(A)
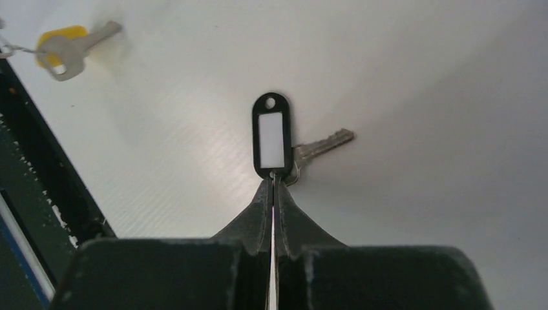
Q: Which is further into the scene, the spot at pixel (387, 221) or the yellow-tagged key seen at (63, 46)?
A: The yellow-tagged key seen at (63, 46).
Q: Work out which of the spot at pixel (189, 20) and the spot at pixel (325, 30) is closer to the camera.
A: The spot at pixel (325, 30).
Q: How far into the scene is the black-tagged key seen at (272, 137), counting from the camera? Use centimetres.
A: 15.3 cm.
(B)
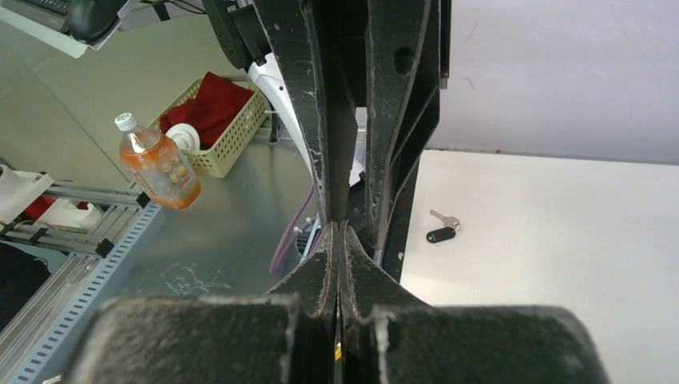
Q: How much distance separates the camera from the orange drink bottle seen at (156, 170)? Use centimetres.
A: 60.2 cm.
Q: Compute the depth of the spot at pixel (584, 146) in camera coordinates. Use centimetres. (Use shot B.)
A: 68.4 cm.
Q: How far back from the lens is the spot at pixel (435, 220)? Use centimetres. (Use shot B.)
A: 59.6 cm.
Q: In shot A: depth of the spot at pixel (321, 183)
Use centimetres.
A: 15.2 cm.
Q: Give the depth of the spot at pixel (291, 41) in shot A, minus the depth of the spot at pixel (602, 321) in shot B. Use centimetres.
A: -29.9 cm.
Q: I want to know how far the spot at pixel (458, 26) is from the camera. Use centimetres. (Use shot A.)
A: 12.7 cm.
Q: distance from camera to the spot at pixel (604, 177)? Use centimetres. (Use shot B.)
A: 60.6 cm.
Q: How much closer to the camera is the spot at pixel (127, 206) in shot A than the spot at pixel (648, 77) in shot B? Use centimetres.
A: 36.7 cm.
